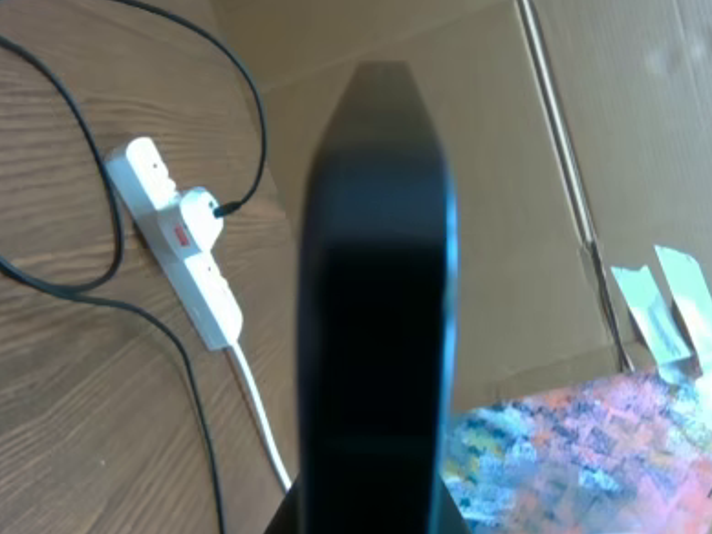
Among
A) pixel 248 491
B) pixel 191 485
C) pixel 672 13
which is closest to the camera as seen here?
pixel 191 485

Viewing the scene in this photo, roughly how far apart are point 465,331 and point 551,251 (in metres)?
0.19

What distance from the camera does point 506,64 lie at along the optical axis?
2.933 feet

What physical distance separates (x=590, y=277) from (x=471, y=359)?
229mm

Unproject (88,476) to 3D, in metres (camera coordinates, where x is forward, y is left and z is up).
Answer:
(0.365, 0.168, -0.132)

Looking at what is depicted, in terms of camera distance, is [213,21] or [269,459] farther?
[213,21]

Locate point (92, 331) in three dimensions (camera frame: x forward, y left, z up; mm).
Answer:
(412, 185, -46)

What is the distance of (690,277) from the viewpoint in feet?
3.01

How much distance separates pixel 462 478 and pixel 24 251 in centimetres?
85.9

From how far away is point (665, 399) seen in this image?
37.61 inches

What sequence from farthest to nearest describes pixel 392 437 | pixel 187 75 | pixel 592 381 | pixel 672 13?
1. pixel 592 381
2. pixel 672 13
3. pixel 187 75
4. pixel 392 437

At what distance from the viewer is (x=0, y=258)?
344mm

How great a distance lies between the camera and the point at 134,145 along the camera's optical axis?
502 millimetres

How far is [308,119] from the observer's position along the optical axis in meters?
0.95

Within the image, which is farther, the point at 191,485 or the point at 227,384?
the point at 227,384

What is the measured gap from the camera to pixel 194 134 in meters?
0.70

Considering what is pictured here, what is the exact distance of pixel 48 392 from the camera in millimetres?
355

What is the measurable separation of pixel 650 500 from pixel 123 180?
0.97m

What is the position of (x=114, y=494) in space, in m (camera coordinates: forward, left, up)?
(0.382, 0.159, -0.150)

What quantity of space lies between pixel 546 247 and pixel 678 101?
0.912 ft

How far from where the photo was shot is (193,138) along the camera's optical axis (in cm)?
68.8

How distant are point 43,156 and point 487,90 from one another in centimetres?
66.8

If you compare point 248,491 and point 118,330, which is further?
point 248,491
